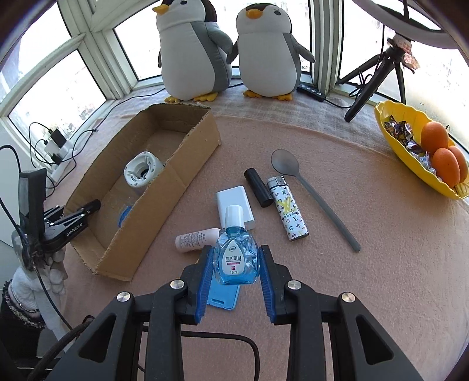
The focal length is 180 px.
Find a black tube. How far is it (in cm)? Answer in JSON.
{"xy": [258, 188], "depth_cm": 21.3}
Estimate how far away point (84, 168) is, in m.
0.348
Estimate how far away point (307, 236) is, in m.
0.188
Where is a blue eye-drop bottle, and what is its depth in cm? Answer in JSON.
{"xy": [236, 258], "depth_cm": 10.5}
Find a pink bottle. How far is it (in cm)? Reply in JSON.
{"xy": [196, 239], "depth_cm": 18.3}
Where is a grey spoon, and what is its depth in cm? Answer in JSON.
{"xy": [311, 190], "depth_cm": 20.6}
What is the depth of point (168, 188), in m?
0.207
